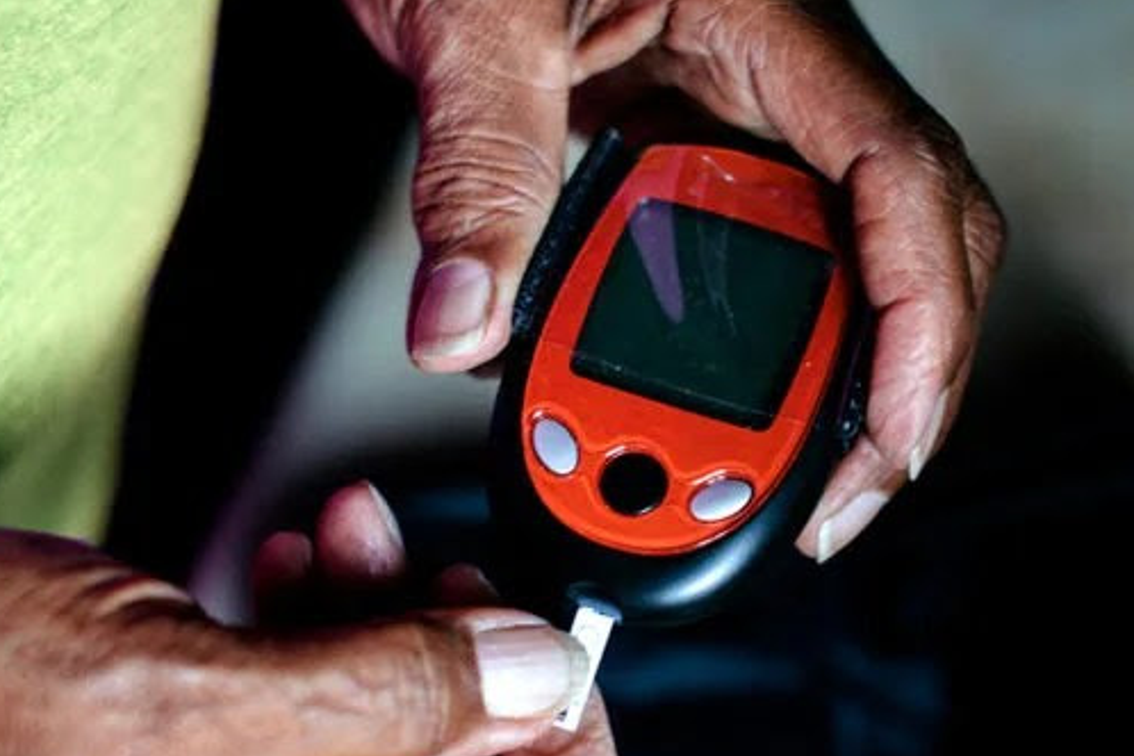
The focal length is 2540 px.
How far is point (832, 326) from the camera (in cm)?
41.5
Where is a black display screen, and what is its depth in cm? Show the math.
Pixel: (702, 313)
Opposite edges: (584, 319), (823, 299)
Size in the image = sqrt((823 - 584)**2 + (319 - 299)**2) = 240 px
Real size ~ 3.9 cm
Distance from the camera = focal length * real size / size in the image = 2540 * 3.9 / 240 = 41.3 cm
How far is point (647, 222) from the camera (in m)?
0.422
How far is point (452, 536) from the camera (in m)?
0.491
